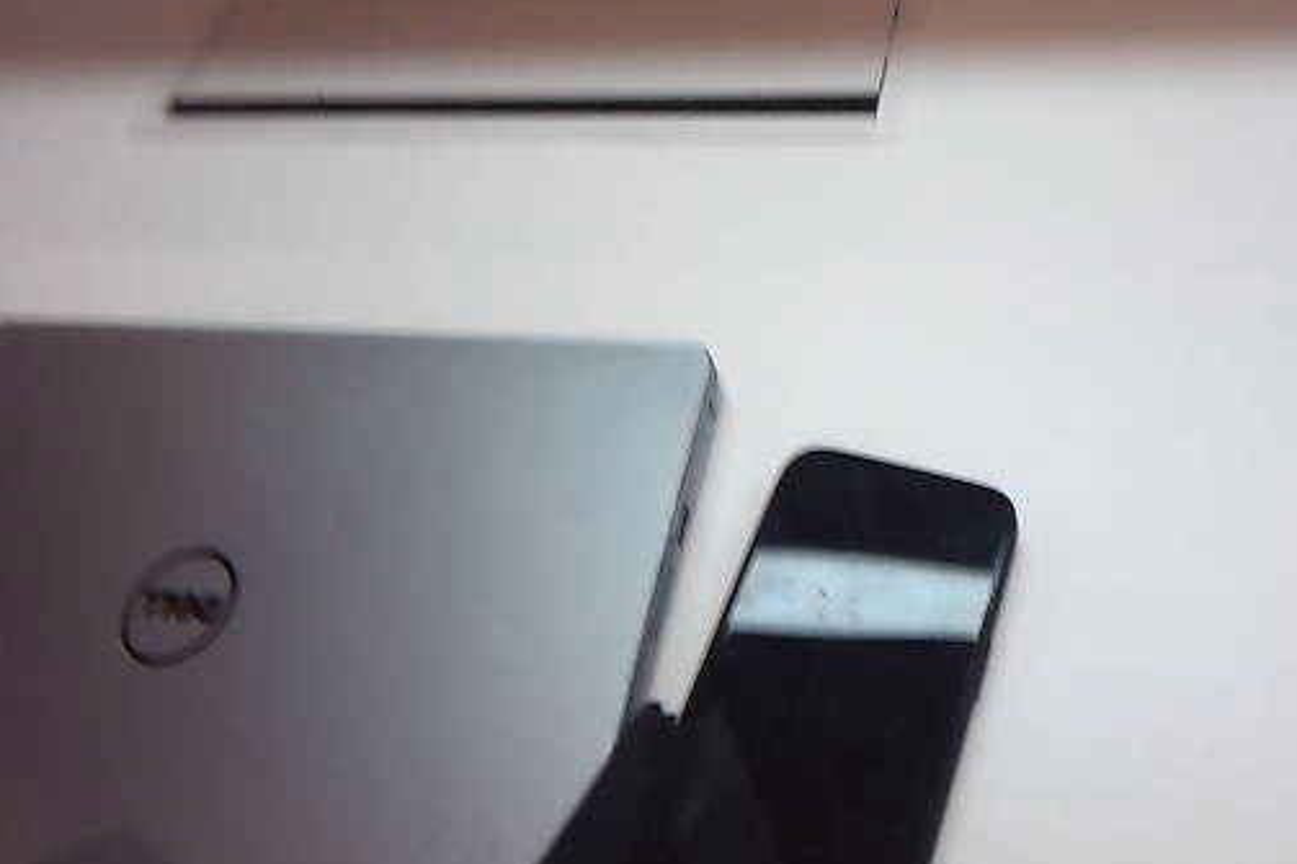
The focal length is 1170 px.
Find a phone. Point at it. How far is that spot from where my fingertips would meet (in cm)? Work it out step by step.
Where the fingertips would meet: at (686, 757), depth ≈ 9.6 cm
Phone: at (841, 671), depth ≈ 34.3 cm
Forward = object depth - fingertip depth = 34.3 - 9.6 = 24.7 cm
Right of the fingertips ≈ 2.2 cm
Down from the fingertips ≈ 7.1 cm
Distance = √(forward² + right² + down²) = √(24.7² + 2.2² + 7.1²) = 25.8 cm
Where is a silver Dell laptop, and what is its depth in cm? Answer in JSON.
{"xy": [308, 599], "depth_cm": 38.4}
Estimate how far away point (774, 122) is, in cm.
51.7
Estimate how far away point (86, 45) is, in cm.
66.4
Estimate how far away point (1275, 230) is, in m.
0.430
